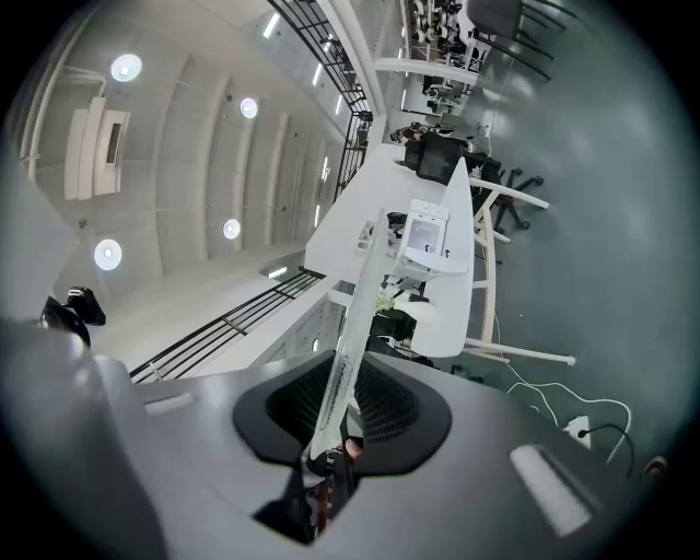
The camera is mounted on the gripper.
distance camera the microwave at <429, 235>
about 950 millimetres
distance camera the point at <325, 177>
about 5967 millimetres
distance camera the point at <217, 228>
about 3931 millimetres
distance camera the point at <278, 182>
about 4990 millimetres
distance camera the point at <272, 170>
about 4638 millimetres
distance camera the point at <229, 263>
about 4377 millimetres
